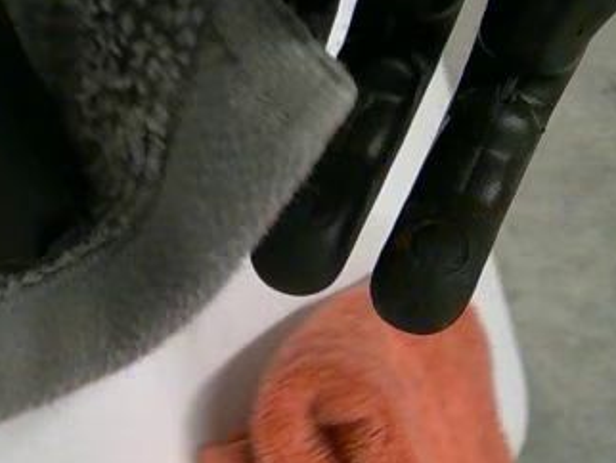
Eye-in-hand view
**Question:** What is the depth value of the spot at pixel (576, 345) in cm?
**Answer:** 62cm.

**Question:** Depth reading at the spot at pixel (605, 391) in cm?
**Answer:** 62cm.

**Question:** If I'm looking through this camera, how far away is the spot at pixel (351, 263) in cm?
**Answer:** 38cm.

